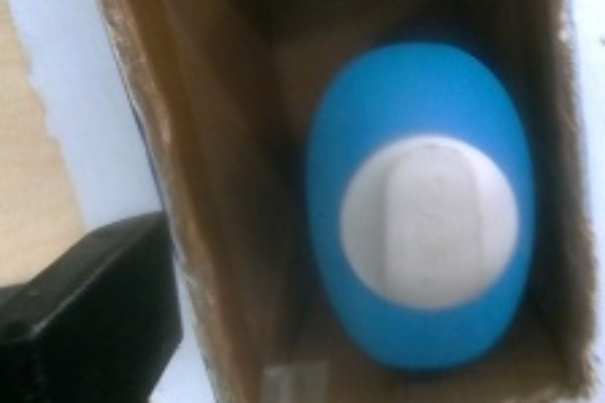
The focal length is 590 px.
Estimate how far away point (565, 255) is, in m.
0.14
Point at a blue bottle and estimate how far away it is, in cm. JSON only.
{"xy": [422, 217], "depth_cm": 10.2}
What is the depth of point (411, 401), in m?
0.16
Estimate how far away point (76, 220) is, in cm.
33.4
